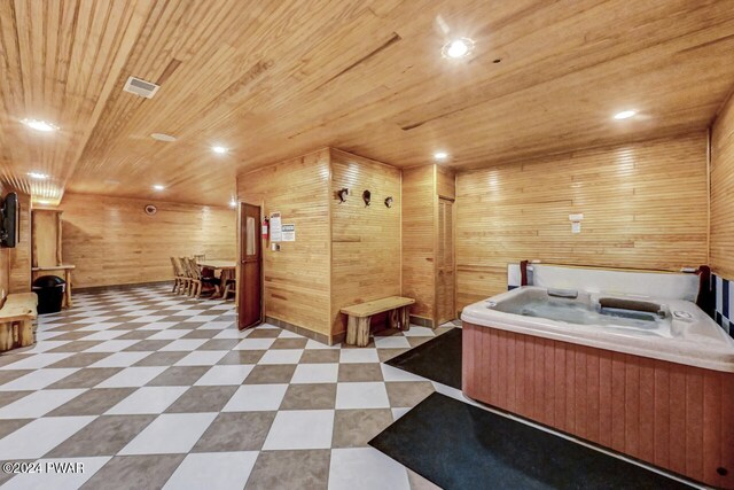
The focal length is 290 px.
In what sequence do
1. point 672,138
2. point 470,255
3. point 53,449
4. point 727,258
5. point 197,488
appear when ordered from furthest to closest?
point 470,255
point 672,138
point 727,258
point 53,449
point 197,488

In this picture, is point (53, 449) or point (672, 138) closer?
point (53, 449)

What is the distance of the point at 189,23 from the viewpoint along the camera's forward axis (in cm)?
152

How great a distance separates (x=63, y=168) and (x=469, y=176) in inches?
240

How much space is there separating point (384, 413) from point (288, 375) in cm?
105

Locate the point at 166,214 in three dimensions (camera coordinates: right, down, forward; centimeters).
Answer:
(-556, -86, 809)

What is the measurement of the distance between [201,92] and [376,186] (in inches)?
92.7

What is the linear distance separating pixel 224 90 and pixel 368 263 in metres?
2.52

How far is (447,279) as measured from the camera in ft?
14.7

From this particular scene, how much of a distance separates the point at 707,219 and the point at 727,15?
7.73 feet

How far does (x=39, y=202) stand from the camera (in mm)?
6996

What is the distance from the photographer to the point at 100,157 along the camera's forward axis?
13.1 feet

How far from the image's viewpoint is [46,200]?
6.90 m

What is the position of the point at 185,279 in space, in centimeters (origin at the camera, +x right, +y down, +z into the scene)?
(-428, 81, 687)

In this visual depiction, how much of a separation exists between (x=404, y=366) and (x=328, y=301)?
115 centimetres

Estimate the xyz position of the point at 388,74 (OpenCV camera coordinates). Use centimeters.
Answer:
(14, -116, 197)

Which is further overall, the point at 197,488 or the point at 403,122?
the point at 403,122

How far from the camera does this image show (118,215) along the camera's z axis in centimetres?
740

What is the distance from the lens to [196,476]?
1.55 m

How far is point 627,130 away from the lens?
294 cm

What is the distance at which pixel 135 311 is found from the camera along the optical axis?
5176mm

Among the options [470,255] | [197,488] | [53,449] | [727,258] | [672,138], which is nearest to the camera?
[197,488]

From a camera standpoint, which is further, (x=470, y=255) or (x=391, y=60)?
(x=470, y=255)
